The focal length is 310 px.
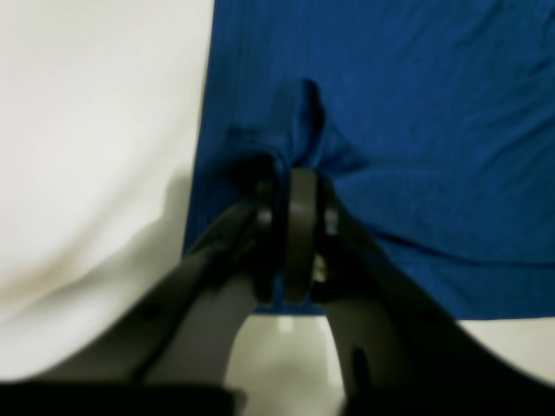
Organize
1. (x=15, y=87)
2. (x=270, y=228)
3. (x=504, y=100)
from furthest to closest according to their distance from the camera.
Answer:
(x=504, y=100) → (x=15, y=87) → (x=270, y=228)

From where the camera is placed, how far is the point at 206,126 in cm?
15.2

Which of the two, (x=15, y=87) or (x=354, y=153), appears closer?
(x=15, y=87)

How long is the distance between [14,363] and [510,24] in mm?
392

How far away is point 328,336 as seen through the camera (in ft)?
0.53

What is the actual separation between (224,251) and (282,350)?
9.5 cm

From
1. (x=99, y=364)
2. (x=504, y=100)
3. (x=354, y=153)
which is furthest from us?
(x=504, y=100)

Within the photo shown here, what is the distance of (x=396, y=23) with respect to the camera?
20.7 cm

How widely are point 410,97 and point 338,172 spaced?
82 mm

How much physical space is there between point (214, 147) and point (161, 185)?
0.100 feet

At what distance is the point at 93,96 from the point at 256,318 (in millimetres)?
121

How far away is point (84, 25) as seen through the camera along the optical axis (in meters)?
0.14

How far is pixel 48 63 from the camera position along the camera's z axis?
0.13 meters

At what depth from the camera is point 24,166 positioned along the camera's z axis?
0.12m

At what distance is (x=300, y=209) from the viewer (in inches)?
3.72

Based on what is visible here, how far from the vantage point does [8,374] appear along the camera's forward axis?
0.12 metres

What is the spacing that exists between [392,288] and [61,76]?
149mm

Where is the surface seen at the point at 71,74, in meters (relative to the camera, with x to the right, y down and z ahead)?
(-0.085, -0.055, 0.135)

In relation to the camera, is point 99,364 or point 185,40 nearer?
point 99,364

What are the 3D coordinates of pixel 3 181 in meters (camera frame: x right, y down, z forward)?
(-0.102, -0.010, 0.122)

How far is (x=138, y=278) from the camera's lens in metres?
0.13

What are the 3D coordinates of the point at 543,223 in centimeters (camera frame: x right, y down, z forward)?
(21.8, 1.3, 24.3)

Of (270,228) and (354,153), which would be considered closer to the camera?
(270,228)
